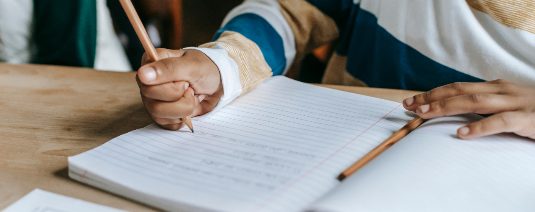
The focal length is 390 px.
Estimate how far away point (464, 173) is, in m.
0.341
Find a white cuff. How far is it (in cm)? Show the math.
Pixel: (226, 75)
Opposite edges: (218, 44), (227, 103)
Apparent span = √((227 - 218)² + (103 - 44)²) = 60 px
Real span ≈ 7.6 cm
Distance = focal length × real span / apparent span = 390 × 7.6 / 60 = 49.4 cm
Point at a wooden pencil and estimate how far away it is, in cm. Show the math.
Pixel: (381, 148)
Opposite edges: (337, 179), (423, 118)
Apparent span = √((423 - 337)² + (179 - 118)²) = 105 px
Real span ≈ 10.6 cm
Distance = focal length × real span / apparent span = 390 × 10.6 / 105 = 39.4 cm
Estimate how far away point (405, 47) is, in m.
0.673
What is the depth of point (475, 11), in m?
0.594
